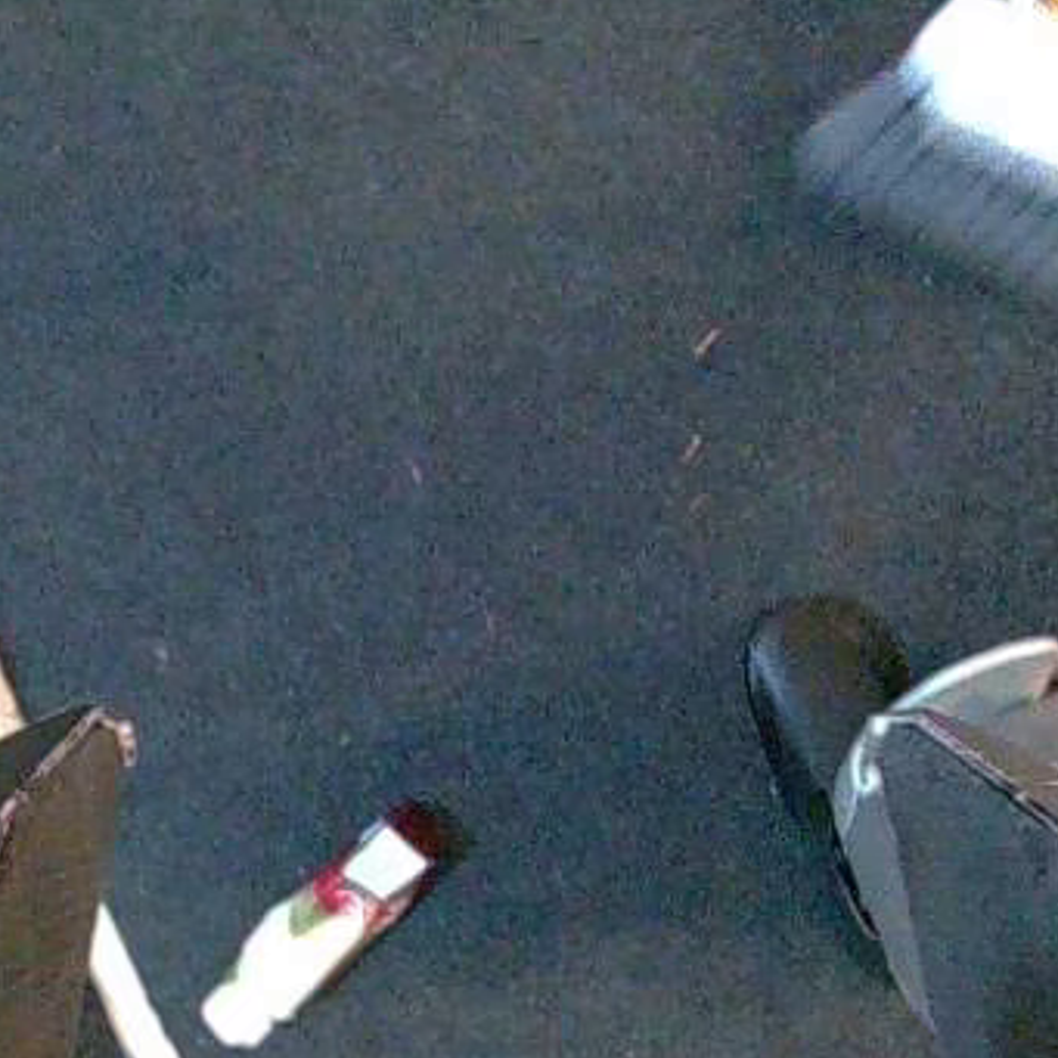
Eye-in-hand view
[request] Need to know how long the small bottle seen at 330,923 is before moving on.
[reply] ~16.4 cm.
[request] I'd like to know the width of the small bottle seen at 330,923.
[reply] ~4.4 cm.
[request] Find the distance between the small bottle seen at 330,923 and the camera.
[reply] ~64.3 cm.
